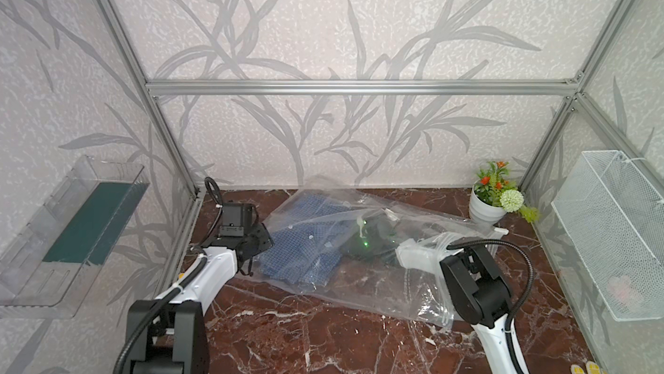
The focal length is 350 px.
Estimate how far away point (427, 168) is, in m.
1.214
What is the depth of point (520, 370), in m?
0.627
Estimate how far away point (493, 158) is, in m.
1.188
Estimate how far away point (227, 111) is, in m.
1.034
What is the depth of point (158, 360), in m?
0.457
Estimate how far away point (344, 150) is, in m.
1.156
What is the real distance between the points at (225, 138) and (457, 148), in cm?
75.9
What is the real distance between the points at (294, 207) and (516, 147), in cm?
75.9
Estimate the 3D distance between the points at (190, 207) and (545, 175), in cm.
122.7
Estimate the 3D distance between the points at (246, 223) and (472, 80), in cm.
72.7
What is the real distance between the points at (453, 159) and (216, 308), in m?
0.884
